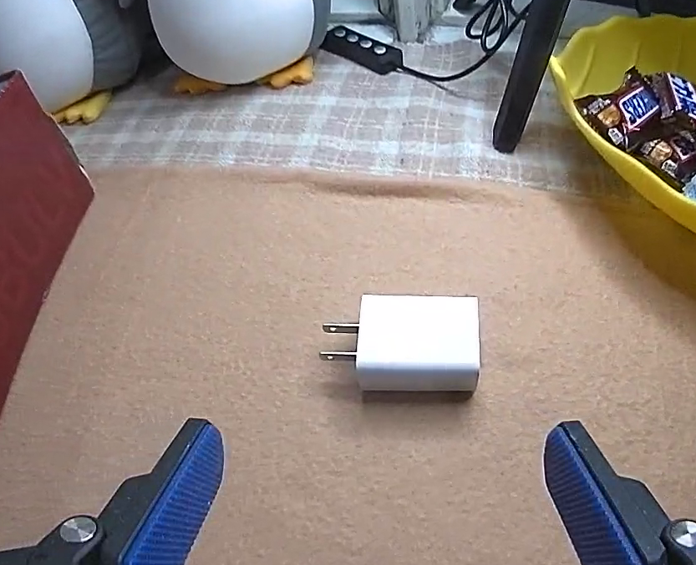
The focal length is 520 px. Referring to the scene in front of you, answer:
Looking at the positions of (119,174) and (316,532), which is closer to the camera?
(316,532)

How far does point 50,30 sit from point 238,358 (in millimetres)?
293

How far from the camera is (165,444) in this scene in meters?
0.209

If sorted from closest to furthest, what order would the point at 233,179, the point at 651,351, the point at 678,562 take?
1. the point at 678,562
2. the point at 651,351
3. the point at 233,179

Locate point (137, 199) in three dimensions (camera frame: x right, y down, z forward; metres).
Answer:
(-0.130, -0.051, 0.297)

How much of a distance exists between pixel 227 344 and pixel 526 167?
0.184 meters

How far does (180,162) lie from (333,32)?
15.6 centimetres

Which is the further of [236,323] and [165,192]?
[165,192]

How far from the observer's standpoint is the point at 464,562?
0.548 feet

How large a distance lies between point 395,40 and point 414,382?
0.282 meters

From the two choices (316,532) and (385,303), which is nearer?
(316,532)

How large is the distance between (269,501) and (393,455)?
0.175 feet

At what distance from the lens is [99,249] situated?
0.279 metres

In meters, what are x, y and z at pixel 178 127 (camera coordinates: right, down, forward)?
(-0.120, -0.109, 0.338)

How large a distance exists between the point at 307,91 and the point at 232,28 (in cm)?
7.0

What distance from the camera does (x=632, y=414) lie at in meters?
0.187

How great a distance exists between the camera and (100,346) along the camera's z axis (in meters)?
0.241

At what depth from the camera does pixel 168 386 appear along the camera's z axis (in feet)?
0.737

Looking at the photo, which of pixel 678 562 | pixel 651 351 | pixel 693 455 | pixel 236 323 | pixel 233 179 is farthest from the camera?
pixel 233 179

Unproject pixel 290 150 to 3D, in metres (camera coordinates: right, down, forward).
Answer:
(-0.035, -0.080, 0.305)

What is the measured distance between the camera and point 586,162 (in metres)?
0.268

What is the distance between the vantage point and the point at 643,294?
21.6cm

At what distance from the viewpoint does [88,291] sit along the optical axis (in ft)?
0.860
